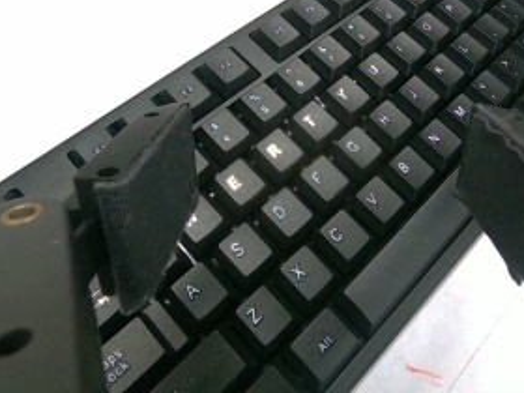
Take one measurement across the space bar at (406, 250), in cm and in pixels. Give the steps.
Actual size ≈ 1.5 cm
Edges: (392, 237), (425, 268)
Apparent size = √((425 − 392)² + (268 − 237)²) = 45 px
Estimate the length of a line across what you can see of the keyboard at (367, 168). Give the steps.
Actual size ≈ 12.8 cm
Edges: (268, 14), (440, 281)
Apparent size = √((440 − 268)² + (281 − 14)²) = 318 px
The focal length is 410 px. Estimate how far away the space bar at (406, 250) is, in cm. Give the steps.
Depth = focal length × actual size ÷ apparent size = 410 × 1.5 ÷ 45 = 13.7 cm
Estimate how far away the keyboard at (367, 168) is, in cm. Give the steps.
Depth = focal length × actual size ÷ apparent size = 410 × 12.8 ÷ 318 = 16.5 cm
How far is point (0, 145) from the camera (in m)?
0.158
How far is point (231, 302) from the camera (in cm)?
12.8
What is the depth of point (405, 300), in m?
0.138
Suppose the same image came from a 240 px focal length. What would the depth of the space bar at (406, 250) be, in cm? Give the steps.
Depth = focal length × actual size ÷ apparent size = 240 × 1.5 ÷ 45 = 8.0 cm
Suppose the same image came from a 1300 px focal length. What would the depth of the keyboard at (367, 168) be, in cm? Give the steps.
Depth = focal length × actual size ÷ apparent size = 1300 × 12.8 ÷ 318 = 52.3 cm
